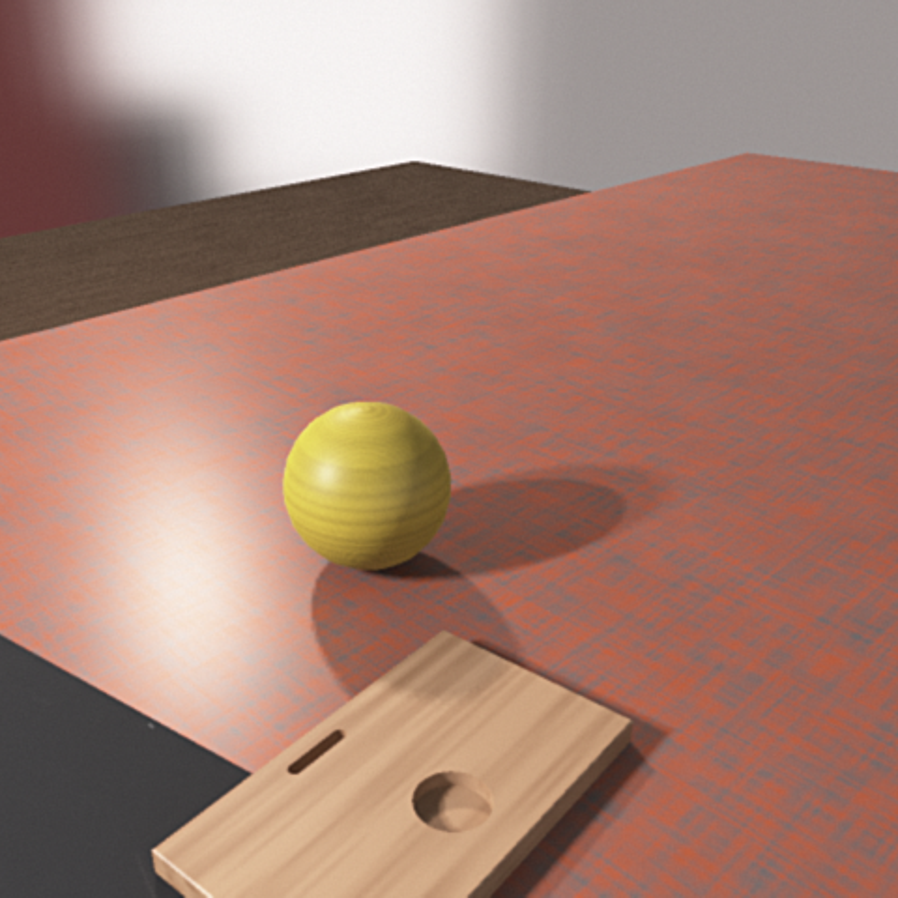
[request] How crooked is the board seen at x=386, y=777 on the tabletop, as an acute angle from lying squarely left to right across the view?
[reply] 52°
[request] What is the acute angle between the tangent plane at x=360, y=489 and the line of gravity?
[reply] 26°
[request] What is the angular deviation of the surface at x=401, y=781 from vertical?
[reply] 90°
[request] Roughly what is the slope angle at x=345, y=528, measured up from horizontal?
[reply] 88°
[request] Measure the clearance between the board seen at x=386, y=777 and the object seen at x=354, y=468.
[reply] 4 cm
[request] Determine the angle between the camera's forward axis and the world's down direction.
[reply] 64°
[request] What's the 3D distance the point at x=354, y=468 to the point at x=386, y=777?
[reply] 12 cm
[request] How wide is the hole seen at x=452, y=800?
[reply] 2 cm
